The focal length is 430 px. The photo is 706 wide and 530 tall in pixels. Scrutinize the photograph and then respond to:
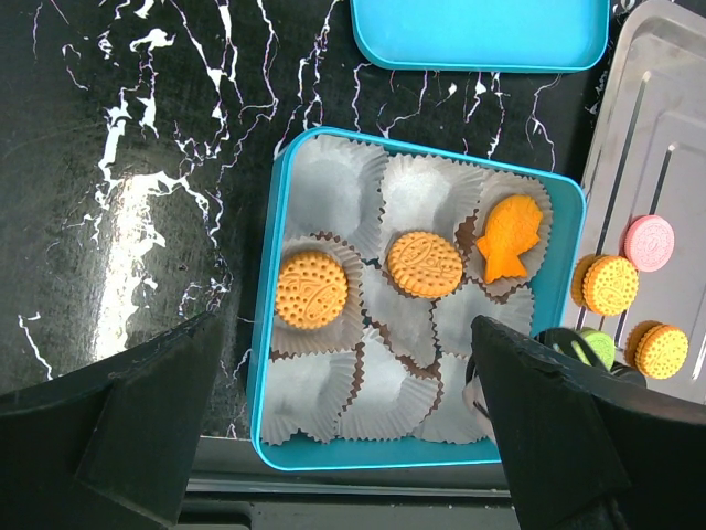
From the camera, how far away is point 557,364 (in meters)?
0.10

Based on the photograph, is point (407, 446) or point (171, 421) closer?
point (171, 421)

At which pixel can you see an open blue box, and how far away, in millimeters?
[366, 464], 249 millimeters

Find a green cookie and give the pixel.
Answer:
(596, 345)

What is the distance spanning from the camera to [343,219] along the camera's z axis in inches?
10.26

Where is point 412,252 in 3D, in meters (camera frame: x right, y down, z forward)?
(0.036, -0.011, 0.271)

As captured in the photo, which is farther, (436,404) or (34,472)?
(436,404)

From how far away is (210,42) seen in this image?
0.784ft

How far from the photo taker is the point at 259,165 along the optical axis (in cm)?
25.7

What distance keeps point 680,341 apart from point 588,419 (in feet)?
1.21

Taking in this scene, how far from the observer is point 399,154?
0.25 metres

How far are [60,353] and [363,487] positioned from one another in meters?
0.23

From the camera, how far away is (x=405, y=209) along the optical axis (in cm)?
28.3

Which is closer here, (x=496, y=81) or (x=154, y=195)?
(x=154, y=195)

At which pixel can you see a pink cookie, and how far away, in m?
[649, 242], 0.342 m

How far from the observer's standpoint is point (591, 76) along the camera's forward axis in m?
0.31

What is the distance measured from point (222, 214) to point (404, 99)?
136 millimetres

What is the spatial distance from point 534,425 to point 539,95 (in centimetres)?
27.2

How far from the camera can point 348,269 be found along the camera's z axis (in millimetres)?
267

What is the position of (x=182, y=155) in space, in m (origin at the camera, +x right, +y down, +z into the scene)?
(-0.098, -0.065, 0.245)
